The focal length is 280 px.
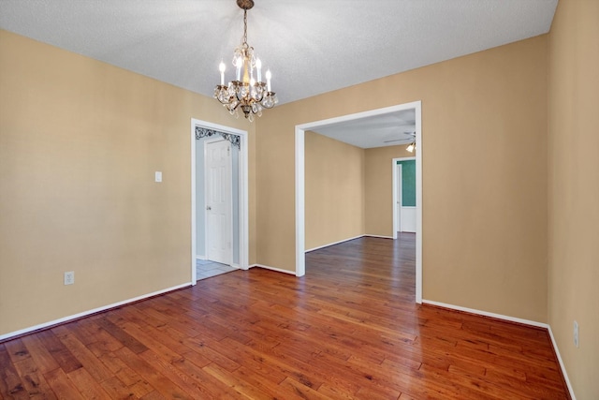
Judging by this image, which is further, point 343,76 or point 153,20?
point 343,76

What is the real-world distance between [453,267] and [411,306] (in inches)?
23.6

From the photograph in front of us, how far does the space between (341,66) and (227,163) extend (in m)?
2.44

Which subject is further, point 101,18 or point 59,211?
point 59,211

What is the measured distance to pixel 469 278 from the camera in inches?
108

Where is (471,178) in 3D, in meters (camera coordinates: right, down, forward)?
(1.69, -0.21, 2.71)

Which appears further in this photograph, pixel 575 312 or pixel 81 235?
pixel 81 235

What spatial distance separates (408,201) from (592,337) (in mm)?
7617

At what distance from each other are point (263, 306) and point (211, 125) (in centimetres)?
254

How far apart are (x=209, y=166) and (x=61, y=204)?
8.26 ft

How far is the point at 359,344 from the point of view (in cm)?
220

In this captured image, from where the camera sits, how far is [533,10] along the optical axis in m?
2.08

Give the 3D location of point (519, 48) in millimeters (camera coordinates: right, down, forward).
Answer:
(1987, -1367, 2484)

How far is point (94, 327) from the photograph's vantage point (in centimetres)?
252

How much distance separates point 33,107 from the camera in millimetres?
2430

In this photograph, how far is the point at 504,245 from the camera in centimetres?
256

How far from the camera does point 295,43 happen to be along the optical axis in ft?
8.32

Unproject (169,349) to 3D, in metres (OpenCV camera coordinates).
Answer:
(-1.01, 1.16, 2.14)

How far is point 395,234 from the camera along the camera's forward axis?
7164mm

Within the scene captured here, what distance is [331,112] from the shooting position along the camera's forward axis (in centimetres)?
371

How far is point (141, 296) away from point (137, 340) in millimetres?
1004

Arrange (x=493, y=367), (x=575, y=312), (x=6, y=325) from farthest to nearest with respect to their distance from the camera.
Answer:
(x=6, y=325), (x=493, y=367), (x=575, y=312)

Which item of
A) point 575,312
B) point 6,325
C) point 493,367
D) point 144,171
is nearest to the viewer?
point 575,312
